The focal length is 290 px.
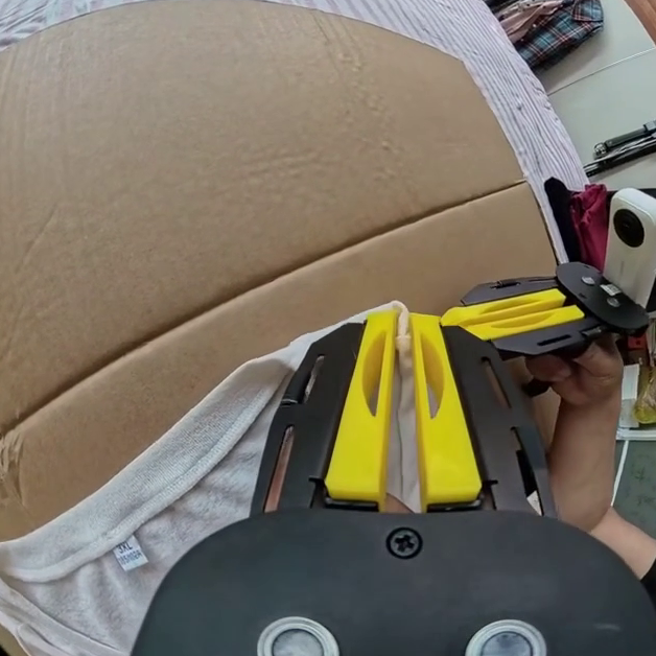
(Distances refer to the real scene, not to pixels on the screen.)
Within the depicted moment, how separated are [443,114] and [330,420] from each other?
1.444ft

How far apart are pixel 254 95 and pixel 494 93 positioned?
650 millimetres

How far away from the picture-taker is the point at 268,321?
0.20 metres

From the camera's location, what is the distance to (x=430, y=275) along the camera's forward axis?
0.28m

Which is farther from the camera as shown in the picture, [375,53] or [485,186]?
[485,186]

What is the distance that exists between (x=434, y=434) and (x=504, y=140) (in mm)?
603

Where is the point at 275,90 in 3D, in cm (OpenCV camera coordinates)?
(-5.8, -20.5, 21.0)

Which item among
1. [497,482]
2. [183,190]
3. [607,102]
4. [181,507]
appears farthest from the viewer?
[607,102]

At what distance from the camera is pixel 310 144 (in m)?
0.22

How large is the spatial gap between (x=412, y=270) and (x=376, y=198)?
0.07 meters

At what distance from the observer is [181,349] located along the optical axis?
0.562 ft

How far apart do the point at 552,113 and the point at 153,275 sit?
137.3 cm

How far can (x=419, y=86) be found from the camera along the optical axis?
12.25 inches

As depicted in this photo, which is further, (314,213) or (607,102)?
(607,102)

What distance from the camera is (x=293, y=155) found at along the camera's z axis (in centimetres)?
21.6

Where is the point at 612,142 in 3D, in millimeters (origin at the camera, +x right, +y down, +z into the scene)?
(1640, -1137, 975)

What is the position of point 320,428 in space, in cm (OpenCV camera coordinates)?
(-0.3, 2.7, 7.9)

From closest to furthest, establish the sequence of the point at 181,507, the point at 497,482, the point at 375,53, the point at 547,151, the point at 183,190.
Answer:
the point at 497,482 < the point at 181,507 < the point at 183,190 < the point at 375,53 < the point at 547,151

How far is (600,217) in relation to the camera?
0.58 metres

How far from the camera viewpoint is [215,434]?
0.17 m

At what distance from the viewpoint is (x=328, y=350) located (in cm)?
10.4

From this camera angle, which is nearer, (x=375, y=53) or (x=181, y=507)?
(x=181, y=507)

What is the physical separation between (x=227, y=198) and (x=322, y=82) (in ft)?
0.56
